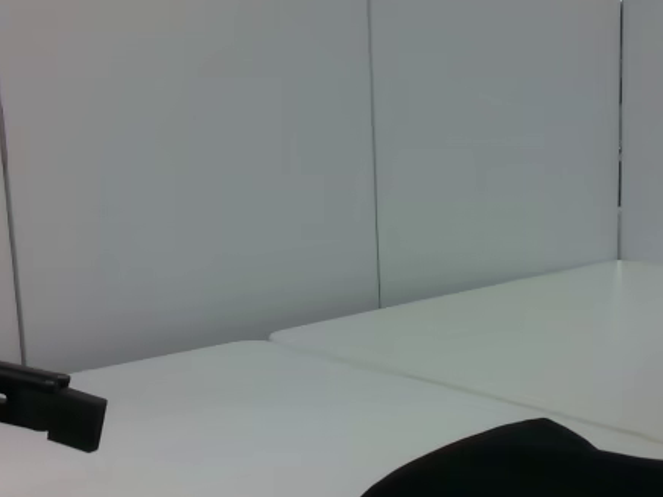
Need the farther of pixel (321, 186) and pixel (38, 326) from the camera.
Pixel (321, 186)

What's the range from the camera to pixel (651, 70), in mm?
Approximately 1184 mm

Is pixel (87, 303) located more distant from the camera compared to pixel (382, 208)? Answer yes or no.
No

